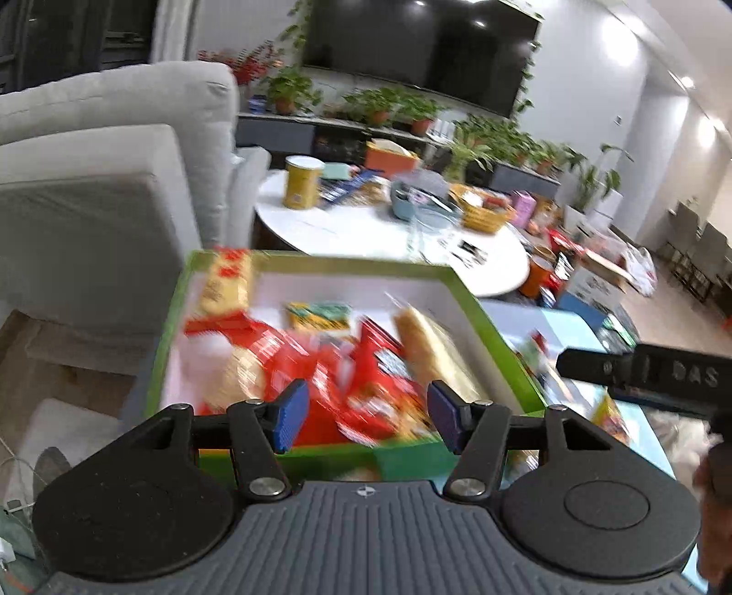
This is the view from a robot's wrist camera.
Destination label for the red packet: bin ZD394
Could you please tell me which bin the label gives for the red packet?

Bin ZD394

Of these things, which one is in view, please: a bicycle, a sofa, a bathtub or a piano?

Sofa

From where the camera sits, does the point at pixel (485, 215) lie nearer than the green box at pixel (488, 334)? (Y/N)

N.

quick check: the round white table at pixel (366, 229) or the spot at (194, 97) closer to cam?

The spot at (194, 97).

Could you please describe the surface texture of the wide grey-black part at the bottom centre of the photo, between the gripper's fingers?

It has fine parallel ridges running along it.

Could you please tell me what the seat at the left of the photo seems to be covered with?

It seems to be covered in a soft, light grey fabric.

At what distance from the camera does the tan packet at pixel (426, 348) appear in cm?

26.9 cm.

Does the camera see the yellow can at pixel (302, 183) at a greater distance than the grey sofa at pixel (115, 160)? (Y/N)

Y.

